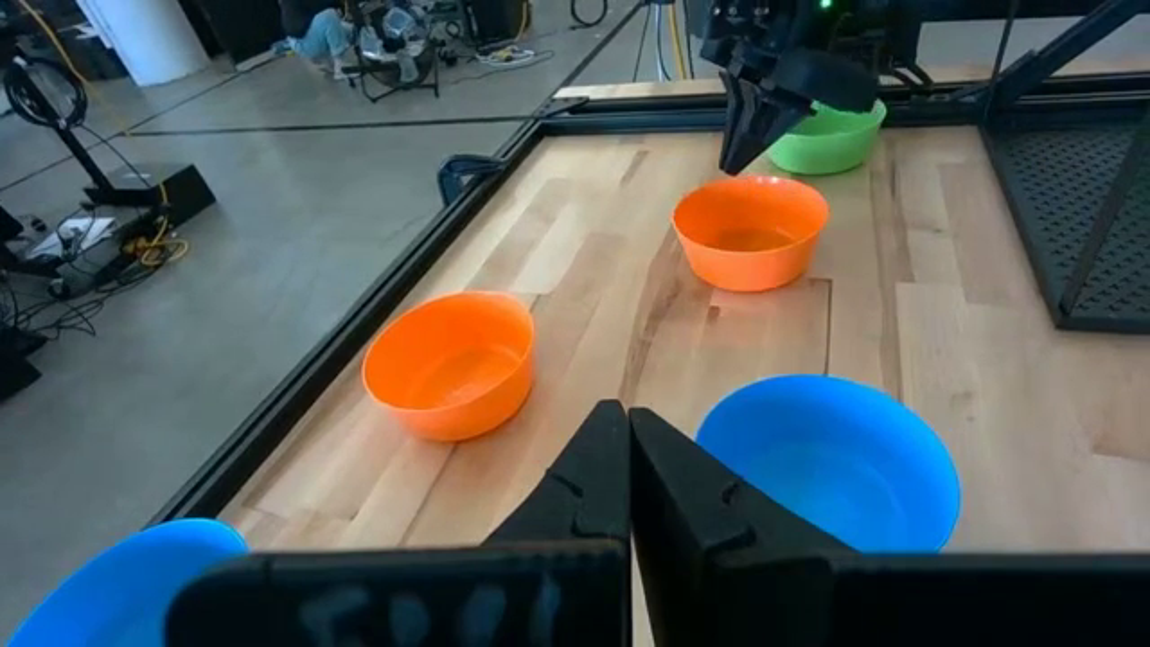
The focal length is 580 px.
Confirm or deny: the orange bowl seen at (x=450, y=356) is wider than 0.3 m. no
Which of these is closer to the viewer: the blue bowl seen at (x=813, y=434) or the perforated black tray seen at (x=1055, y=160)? the blue bowl
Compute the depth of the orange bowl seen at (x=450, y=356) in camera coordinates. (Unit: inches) approx. 17.7 in
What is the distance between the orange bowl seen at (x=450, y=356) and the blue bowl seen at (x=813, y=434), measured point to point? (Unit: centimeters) approx. 26.4 cm
